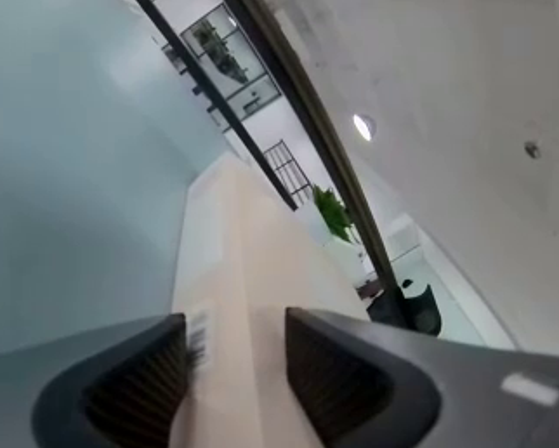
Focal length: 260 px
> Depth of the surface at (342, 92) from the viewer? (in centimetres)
542.1 centimetres or so.
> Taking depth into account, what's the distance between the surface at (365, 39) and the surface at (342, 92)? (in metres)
Straight line: 1.706 metres.
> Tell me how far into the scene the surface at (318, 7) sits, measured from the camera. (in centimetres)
I'd say 386.0 centimetres.
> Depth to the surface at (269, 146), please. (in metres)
Roughly 6.772 metres from the viewpoint.
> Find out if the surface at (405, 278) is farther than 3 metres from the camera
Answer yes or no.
yes
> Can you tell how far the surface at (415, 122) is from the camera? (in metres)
Maybe 4.264 metres.
